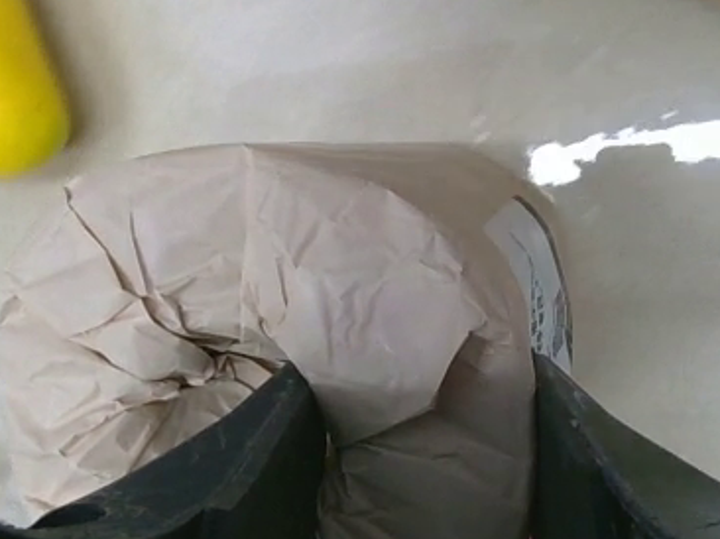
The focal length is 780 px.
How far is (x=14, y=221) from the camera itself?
282mm

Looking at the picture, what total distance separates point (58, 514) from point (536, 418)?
0.070 meters

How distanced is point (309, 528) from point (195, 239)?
1.99 inches

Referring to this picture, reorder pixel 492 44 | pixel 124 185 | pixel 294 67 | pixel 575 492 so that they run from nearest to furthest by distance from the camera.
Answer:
pixel 575 492, pixel 124 185, pixel 492 44, pixel 294 67

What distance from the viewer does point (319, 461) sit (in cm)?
12.5

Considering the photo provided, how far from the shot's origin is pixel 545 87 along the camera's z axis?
0.718ft

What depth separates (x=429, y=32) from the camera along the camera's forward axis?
228 mm

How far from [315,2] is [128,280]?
0.135 metres

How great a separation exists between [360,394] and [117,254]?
0.162 feet

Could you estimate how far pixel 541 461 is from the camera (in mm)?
104

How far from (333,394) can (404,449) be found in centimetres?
1.4

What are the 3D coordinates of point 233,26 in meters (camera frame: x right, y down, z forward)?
(-0.039, -0.076, 0.248)

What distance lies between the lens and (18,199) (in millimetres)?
281

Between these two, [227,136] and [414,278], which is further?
[227,136]

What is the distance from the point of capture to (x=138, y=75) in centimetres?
26.0

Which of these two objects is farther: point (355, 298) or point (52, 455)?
point (52, 455)

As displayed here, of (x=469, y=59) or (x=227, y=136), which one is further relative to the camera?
(x=227, y=136)

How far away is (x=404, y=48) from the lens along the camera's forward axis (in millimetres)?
231

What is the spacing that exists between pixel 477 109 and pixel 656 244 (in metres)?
0.065

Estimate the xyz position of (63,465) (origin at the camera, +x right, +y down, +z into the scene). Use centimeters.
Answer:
(-5.4, 3.6, 14.5)

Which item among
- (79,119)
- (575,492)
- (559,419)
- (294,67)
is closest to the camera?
(575,492)

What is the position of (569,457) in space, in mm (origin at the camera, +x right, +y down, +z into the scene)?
(25, 22, 90)

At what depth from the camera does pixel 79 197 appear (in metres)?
0.138
